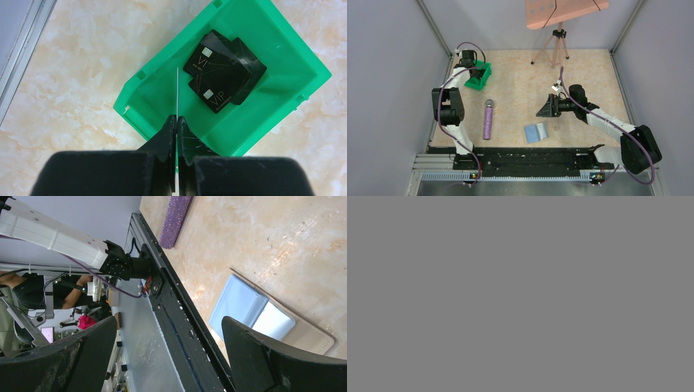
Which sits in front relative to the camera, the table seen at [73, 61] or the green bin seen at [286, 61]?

the green bin

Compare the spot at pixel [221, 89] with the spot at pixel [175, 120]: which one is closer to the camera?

the spot at pixel [175, 120]

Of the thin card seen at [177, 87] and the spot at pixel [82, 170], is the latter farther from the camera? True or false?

false

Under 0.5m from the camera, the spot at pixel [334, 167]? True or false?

true

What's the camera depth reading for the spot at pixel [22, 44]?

0.231m

